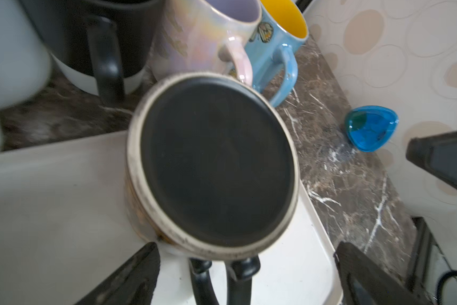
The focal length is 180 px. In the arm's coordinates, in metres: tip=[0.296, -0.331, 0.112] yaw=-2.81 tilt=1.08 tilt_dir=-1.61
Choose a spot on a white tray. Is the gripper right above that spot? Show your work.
White tray: at (65, 236)
Going straight down, the gripper lands at: (187, 258)
Offset right in the picture ≈ -0.092 m
Offset up in the picture ≈ 0.014 m
Picture right, in the arm's axes = (cos(yaw), sin(yaw)) = (cos(-2.81), sin(-2.81)) = (-0.946, -0.326)
Picture up, in the arm's axes = (-sin(yaw), cos(yaw)) = (0.326, -0.946)
Move = offset right * picture right + offset up * picture up = -0.092 * (-0.946, -0.326) + 0.014 * (0.326, -0.946) = (0.092, 0.017) m
New position = tip + move = (0.296, -0.331) + (0.092, 0.017) = (0.388, -0.314) m
Length of the move = sqrt(0.092^2 + 0.017^2) = 0.094 m
Lined up (within 0.02 m)? 0.094 >= 0.02, so no
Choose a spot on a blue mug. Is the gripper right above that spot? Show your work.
Blue mug: at (280, 34)
Going straight down, the gripper lands at: (187, 258)
Offset right in the picture ≈ 0.032 m
Offset up in the picture ≈ 0.194 m
Picture right, in the arm's axes = (cos(yaw), sin(yaw)) = (cos(-2.81), sin(-2.81)) = (-0.946, -0.326)
Picture up, in the arm's axes = (-sin(yaw), cos(yaw)) = (0.326, -0.946)
Move = offset right * picture right + offset up * picture up = 0.032 * (-0.946, -0.326) + 0.194 * (0.326, -0.946) = (0.033, -0.194) m
New position = tip + move = (0.296, -0.331) + (0.033, -0.194) = (0.329, -0.525) m
Length of the move = sqrt(0.033^2 + (-0.194)^2) = 0.197 m
Lined up (within 0.02 m)? 0.197 >= 0.02, so no
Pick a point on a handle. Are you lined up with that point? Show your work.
Handle: at (101, 28)
Going straight down, the gripper lands at: (187, 258)
Offset right in the picture ≈ -0.099 m
Offset up in the picture ≈ 0.115 m
Picture right, in the arm's axes = (cos(yaw), sin(yaw)) = (cos(-2.81), sin(-2.81)) = (-0.946, -0.326)
Picture up, in the arm's axes = (-sin(yaw), cos(yaw)) = (0.326, -0.946)
Move = offset right * picture right + offset up * picture up = -0.099 * (-0.946, -0.326) + 0.115 * (0.326, -0.946) = (0.131, -0.077) m
New position = tip + move = (0.296, -0.331) + (0.131, -0.077) = (0.427, -0.408) m
Length of the move = sqrt(0.131^2 + (-0.077)^2) = 0.152 m
Lined up (within 0.02 m)? 0.152 >= 0.02, so no
